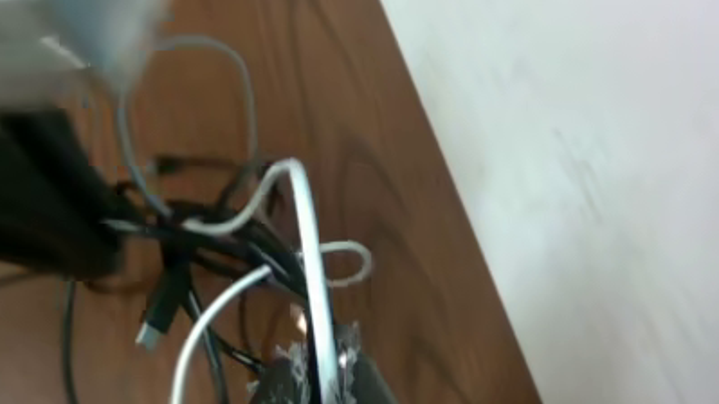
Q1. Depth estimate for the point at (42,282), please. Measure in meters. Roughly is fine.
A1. 0.42 meters

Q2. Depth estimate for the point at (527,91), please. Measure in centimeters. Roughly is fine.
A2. 51 centimeters

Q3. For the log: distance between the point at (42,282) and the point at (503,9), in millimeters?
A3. 438 millimeters

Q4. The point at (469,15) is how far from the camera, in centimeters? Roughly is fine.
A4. 55 centimeters

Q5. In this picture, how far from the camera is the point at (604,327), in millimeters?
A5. 479 millimeters

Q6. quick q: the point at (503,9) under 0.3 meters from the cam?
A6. nope

